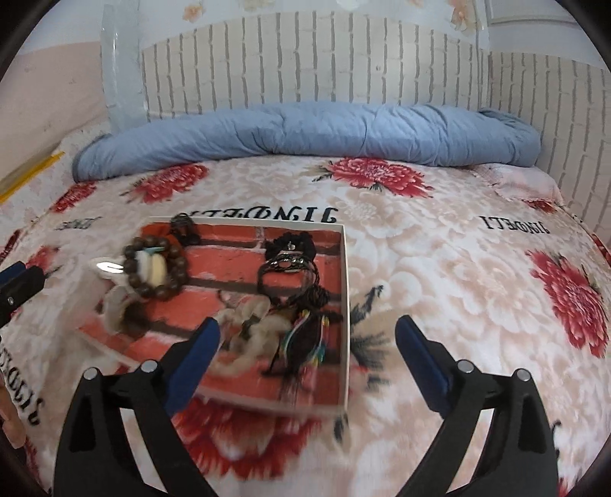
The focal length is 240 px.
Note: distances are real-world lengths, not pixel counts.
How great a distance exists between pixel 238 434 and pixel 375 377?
0.426 feet

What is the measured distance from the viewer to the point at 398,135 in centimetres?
60.5

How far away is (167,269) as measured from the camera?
256mm

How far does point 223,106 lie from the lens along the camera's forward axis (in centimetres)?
91.9

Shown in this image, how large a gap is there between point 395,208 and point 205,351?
1.241ft

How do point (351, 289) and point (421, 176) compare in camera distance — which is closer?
point (351, 289)

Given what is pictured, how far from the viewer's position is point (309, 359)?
0.18 metres

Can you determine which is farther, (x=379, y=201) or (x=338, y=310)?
(x=379, y=201)

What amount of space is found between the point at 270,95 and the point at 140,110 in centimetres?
73.0

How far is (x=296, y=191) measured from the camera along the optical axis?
458 mm

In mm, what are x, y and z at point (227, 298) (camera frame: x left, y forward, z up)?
(89, 252, -54)

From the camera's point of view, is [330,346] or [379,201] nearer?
[330,346]

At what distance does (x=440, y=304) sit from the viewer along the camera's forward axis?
0.778ft

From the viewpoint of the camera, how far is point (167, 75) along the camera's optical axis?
0.78 metres

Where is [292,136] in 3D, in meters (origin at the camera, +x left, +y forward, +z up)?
(0.041, 0.629, 0.333)

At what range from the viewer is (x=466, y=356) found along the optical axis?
0.18m

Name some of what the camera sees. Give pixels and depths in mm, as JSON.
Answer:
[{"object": "cream scrunchie", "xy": [256, 329], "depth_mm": 209}]

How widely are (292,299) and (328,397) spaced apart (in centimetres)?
11.0
